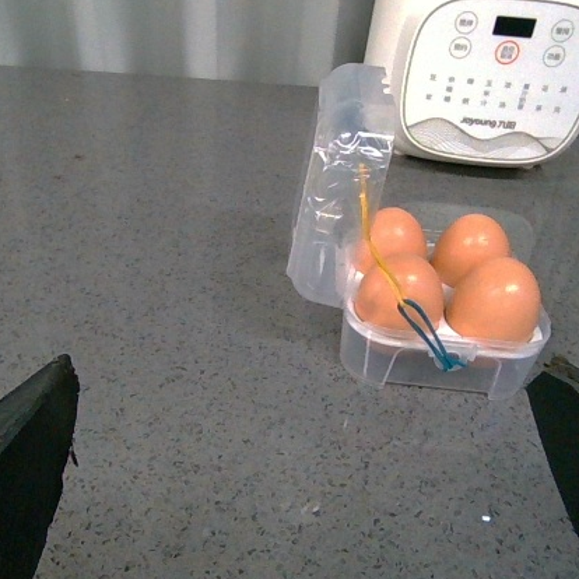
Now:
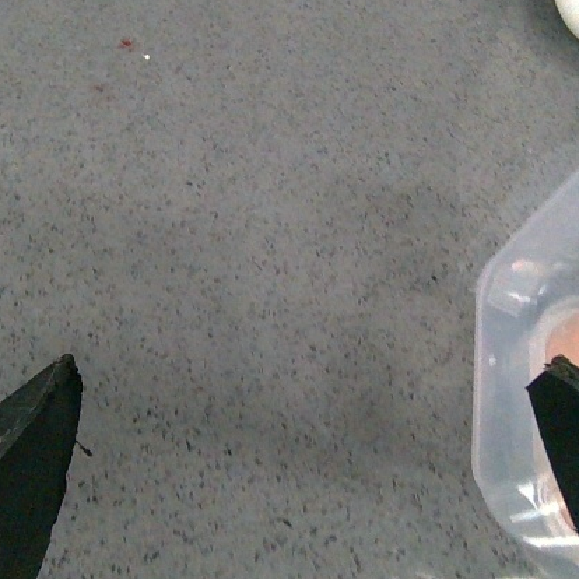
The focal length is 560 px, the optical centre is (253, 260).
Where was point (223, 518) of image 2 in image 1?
[138, 367]
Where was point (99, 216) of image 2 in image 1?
[54, 233]
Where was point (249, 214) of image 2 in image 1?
[161, 229]
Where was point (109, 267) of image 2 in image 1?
[60, 256]
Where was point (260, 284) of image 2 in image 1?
[168, 260]
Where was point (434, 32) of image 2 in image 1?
[291, 146]
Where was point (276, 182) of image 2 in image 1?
[180, 215]
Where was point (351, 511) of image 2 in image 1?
[229, 359]
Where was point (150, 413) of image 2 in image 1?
[87, 322]
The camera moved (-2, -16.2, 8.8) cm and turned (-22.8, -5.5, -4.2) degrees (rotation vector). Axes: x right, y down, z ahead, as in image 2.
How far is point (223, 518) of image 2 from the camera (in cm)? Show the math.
Match in image 1: (138, 367)
Lens distortion: small
With the camera's turn undone = (138, 367) rotated by (22.8, 5.5, 4.2) degrees = (194, 134)
Parallax in y = 134 − 518 = -384 px
Pixels from centre = 134 − 260 = -126 px
Depth = (focal length × move down − pixels from centre × move ahead) ÷ parallax = (560 × (-16.2) − (-126) × 8.8) ÷ (-384) = (-9072 − (-1108.8)) ÷ (-384) = -7963.2 ÷ (-384) = 20.7 cm
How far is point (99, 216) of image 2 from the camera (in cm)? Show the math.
Match in image 1: (54, 233)
Lens distortion: small
With the camera's turn undone = (54, 233) rotated by (22.8, 5.5, 4.2) degrees = (106, -18)
Parallax in y = -18 − 216 = -234 px
Pixels from centre = -18 − 260 = -278 px
Depth = (focal length × move down − pixels from centre × move ahead) ÷ parallax = (560 × (-16.2) − (-278) × 8.8) ÷ (-234) = (-9072 − (-2446.4)) ÷ (-234) = -6625.6 ÷ (-234) = 28.3 cm
